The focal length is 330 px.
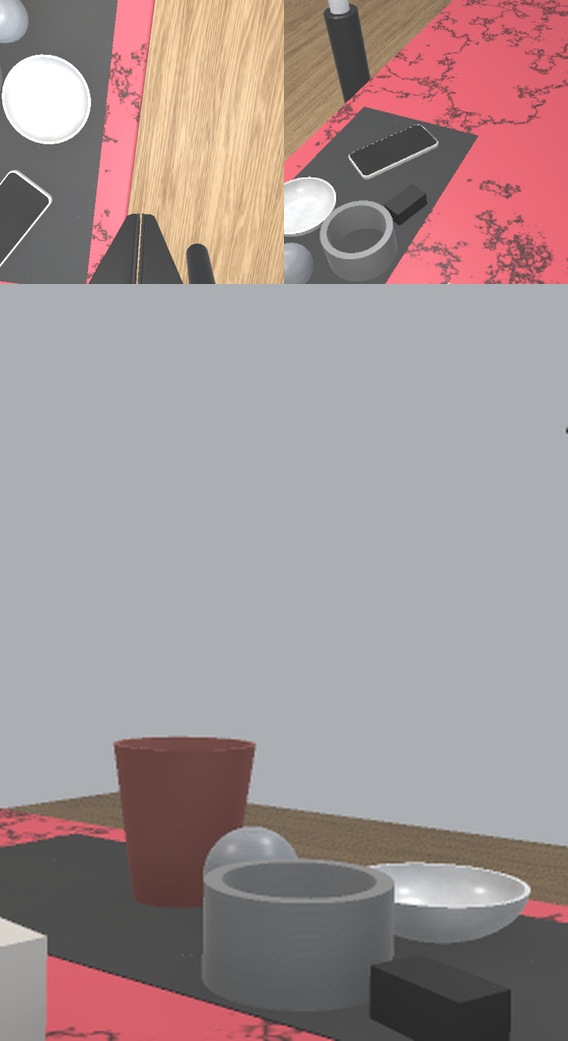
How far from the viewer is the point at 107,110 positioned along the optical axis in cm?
43.9

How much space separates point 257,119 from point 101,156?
917 millimetres

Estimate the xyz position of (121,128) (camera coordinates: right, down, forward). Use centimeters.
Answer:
(-2.6, -1.8, 44.1)

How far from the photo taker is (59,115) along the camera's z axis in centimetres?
44.0

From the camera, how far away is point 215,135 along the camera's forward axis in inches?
48.84

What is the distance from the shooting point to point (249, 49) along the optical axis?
1.19 metres

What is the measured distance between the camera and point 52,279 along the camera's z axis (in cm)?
47.9

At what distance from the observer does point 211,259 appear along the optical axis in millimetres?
1312

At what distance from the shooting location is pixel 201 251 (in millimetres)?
1245

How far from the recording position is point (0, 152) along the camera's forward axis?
0.46 metres

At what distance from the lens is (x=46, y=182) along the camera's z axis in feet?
1.51

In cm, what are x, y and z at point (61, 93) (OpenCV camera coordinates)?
(-10.2, -6.1, 43.6)

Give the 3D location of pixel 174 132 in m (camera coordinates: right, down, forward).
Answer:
(0.122, -0.037, 1.253)
